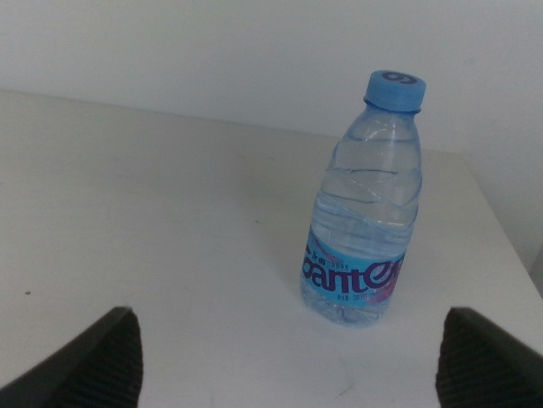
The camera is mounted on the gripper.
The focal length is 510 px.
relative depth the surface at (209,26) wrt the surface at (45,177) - 10.7 cm
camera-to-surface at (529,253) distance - 69.9 cm
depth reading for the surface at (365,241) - 30.9 cm
